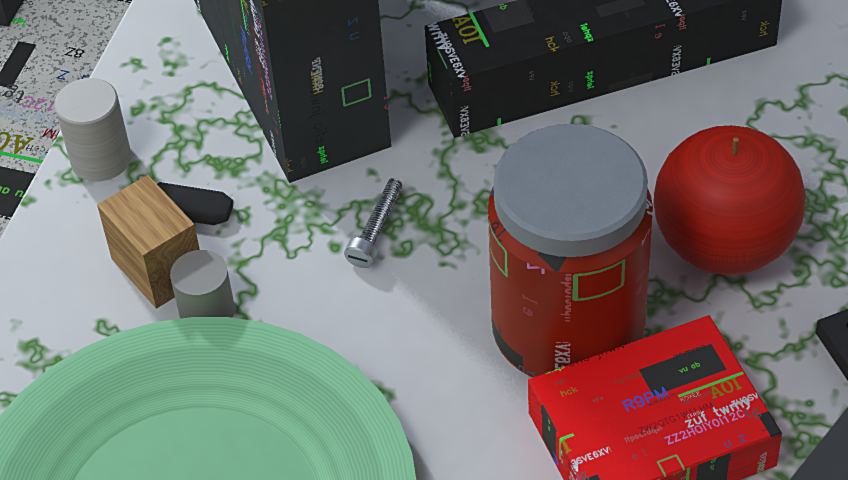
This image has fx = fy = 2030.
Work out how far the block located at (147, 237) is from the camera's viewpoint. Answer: 956 mm.
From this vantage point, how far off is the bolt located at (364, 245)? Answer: 982 mm.
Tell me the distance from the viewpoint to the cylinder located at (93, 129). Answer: 1005 mm.
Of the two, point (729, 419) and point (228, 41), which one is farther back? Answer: Point (228, 41).
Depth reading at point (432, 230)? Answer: 1005 mm.
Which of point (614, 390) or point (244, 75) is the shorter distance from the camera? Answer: Point (614, 390).
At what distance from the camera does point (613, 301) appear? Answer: 894 mm.
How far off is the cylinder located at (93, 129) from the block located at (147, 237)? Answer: 80 mm.
